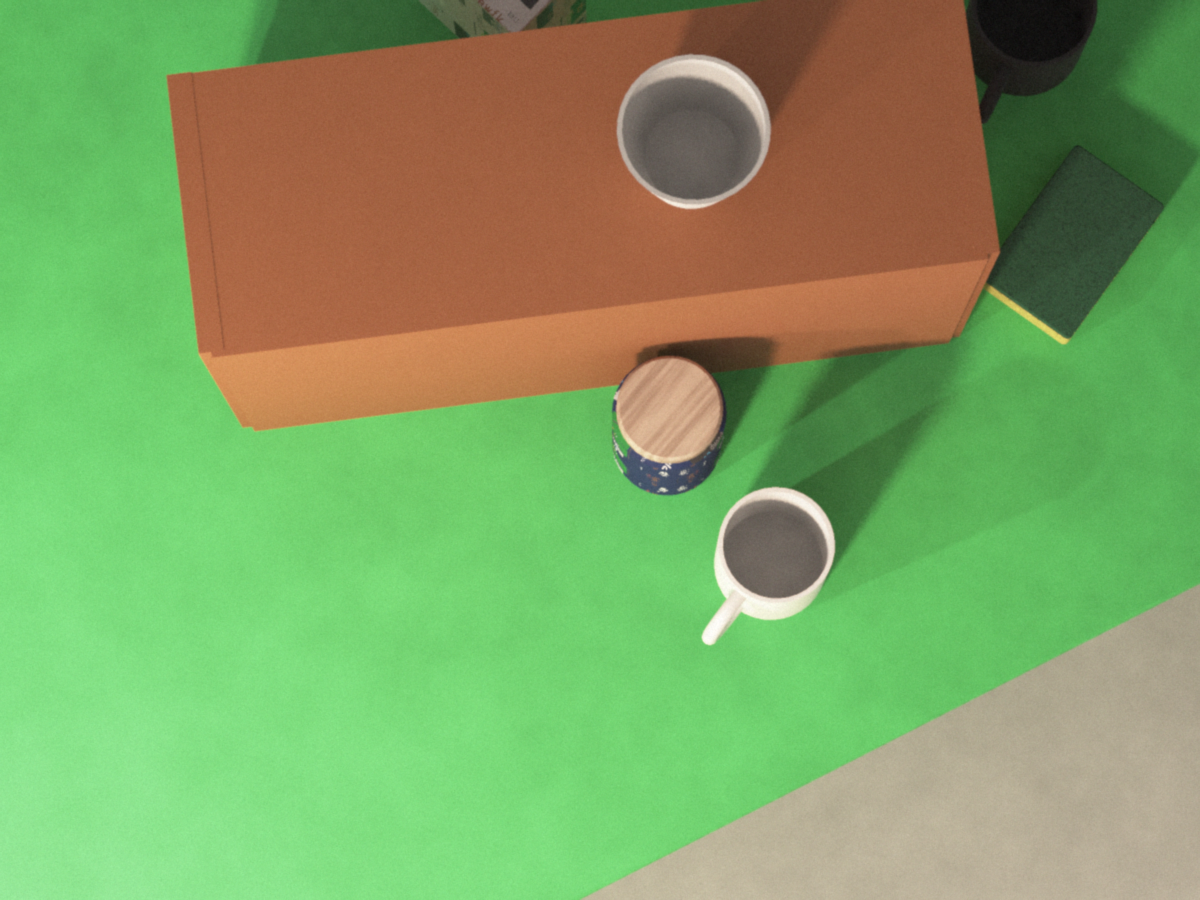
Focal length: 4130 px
How far from the jar seen at 668,425 is the mug seen at 1026,44?
The estimated distance from the jar seen at 668,425 to the mug seen at 1026,44 is 41 cm.

Find the distance between pixel 624,447 and the camera.
Looking through the camera, pixel 624,447 is about 267 cm away.

What's the z-distance of the sponge seen at 1071,244 from the camera?
Looking through the camera, the sponge seen at 1071,244 is about 279 cm away.

What's the distance from my viewpoint to the jar seen at 668,425?
The camera depth at the jar seen at 668,425 is 265 cm.

the depth at the mug seen at 1026,44?
In this image, the depth of the mug seen at 1026,44 is roughly 284 cm.

Under 100 cm from the camera, pixel 936,314? (yes/no)
no

